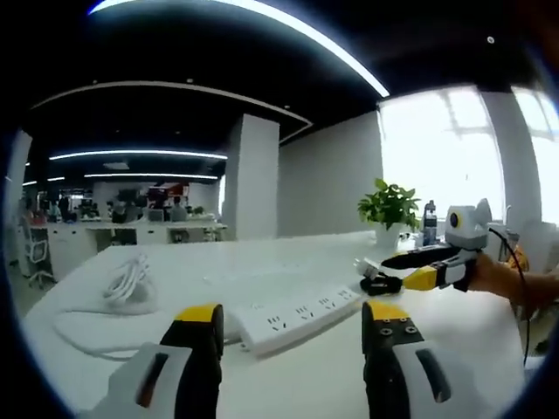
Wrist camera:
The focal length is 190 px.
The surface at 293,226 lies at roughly 12 feet from the camera.
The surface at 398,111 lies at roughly 6 feet from the camera.
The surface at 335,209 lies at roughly 10 feet from the camera.
